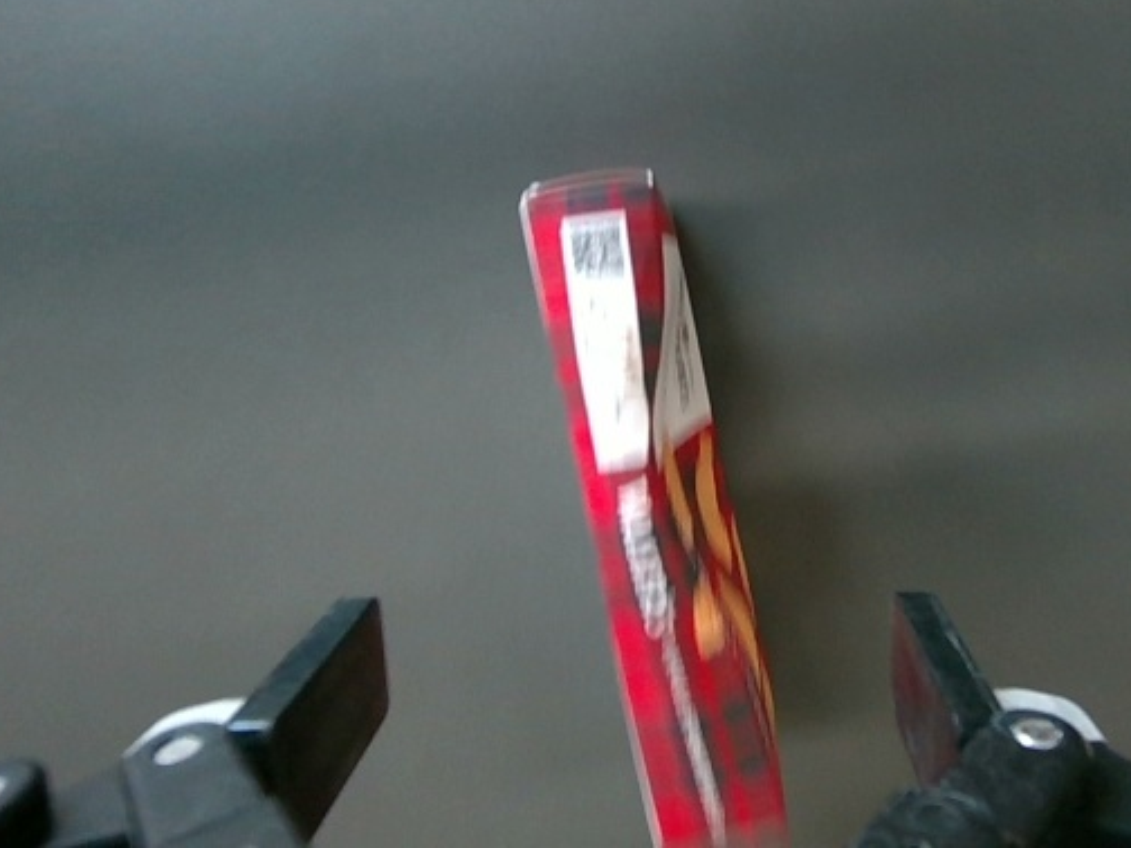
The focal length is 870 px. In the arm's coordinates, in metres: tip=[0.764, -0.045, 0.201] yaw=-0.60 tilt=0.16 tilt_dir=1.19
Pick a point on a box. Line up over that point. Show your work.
Box: pixel (645, 490)
Spot straight below the gripper: (661, 501)
Gap right in the picture ≈ -0.004 m
Gap up in the picture ≈ 0.003 m
Picture right, in the arm's axes = (cos(yaw), sin(yaw)) = (cos(-0.60), sin(-0.60)) = (0.825, -0.565)
Picture up, in the arm's axes = (-sin(yaw), cos(yaw)) = (0.565, 0.825)
Move = gap right × picture right + gap up × picture up = -0.004 × (0.825, -0.565) + 0.003 × (0.565, 0.825) = (-0.002, 0.005) m
Target = tip + move = (0.764, -0.045) + (-0.002, 0.005) = (0.762, -0.040) m
Distance to move = √((-0.002)² + 0.005²) = 0.005 m
Lined up to begin with (within 0.02 m)? 0.005 < 0.02, so yes
